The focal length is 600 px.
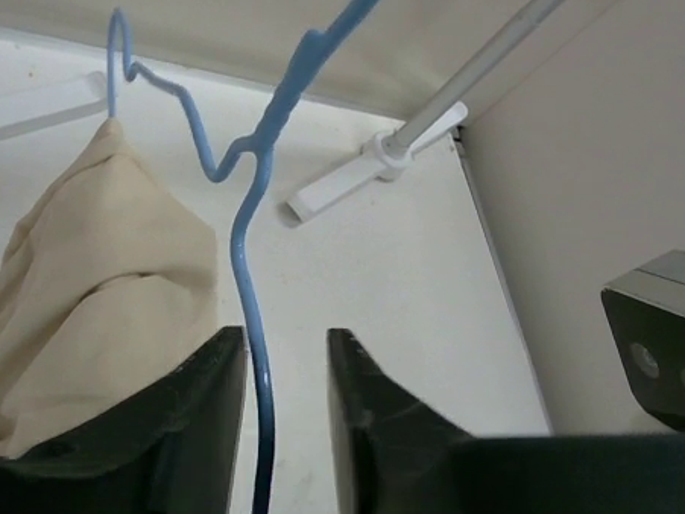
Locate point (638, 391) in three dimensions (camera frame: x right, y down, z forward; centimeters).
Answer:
(8.4, 3.8, 17.1)

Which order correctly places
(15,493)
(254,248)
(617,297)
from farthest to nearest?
(254,248) → (617,297) → (15,493)

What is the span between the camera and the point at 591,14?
0.76 m

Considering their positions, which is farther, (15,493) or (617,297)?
(617,297)

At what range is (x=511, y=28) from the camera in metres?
0.58

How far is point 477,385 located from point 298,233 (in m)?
0.27

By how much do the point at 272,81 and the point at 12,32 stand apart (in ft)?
0.93

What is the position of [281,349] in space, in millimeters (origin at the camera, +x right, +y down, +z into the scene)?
(-59, 89, 569)

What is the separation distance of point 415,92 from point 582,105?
0.22 m

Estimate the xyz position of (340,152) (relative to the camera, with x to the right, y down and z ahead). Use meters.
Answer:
(-0.003, -0.128, 0.737)

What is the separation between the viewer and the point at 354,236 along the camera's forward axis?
68.8cm

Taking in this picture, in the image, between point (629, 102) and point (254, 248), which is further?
point (629, 102)

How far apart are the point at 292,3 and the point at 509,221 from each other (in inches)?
17.03

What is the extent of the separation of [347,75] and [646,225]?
40.0cm

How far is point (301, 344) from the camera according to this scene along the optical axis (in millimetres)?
584

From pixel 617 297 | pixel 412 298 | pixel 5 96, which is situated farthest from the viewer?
pixel 412 298

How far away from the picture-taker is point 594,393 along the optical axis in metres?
0.74

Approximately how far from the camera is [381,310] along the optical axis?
0.66m

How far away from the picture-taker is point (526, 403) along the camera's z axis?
28.55 inches

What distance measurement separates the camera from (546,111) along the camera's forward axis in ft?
2.71

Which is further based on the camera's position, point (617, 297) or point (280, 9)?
point (280, 9)

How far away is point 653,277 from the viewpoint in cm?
15.7

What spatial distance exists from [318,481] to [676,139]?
538mm
